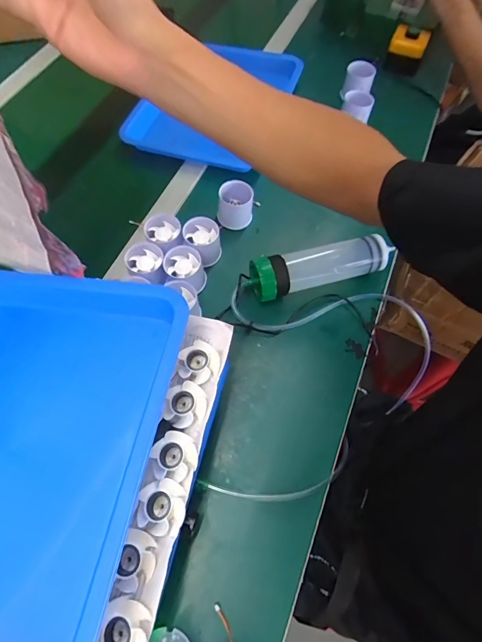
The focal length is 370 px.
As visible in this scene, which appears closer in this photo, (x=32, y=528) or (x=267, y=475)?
(x=32, y=528)

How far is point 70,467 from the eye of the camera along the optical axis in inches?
15.75

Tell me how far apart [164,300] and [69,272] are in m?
0.109

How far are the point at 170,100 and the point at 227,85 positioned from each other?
0.047 meters

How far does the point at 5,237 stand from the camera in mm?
384

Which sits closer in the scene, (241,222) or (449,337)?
(241,222)

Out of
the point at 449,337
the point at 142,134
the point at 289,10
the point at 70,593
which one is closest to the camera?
the point at 70,593

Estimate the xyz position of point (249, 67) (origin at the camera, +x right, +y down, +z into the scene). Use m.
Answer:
(0.017, -0.540, 0.783)

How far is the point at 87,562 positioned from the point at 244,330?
307 mm

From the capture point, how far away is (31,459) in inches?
15.27

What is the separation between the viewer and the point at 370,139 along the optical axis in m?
0.346

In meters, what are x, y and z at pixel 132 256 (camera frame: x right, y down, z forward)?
(-0.153, -0.090, 0.518)

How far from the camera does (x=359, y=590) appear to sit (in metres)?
0.450

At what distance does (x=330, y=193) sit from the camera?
0.368 m

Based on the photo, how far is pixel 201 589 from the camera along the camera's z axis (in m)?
0.384

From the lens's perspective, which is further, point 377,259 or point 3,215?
point 377,259

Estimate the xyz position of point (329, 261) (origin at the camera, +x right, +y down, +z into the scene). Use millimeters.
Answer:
(130, -87, 541)

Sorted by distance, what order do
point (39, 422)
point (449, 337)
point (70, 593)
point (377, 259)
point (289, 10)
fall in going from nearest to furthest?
point (70, 593)
point (39, 422)
point (377, 259)
point (449, 337)
point (289, 10)

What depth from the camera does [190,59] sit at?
274mm

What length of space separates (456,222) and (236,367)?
0.298 m

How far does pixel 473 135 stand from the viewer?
98.2 cm

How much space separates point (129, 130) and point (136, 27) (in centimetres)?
39.3

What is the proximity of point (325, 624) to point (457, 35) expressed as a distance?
118.5 cm
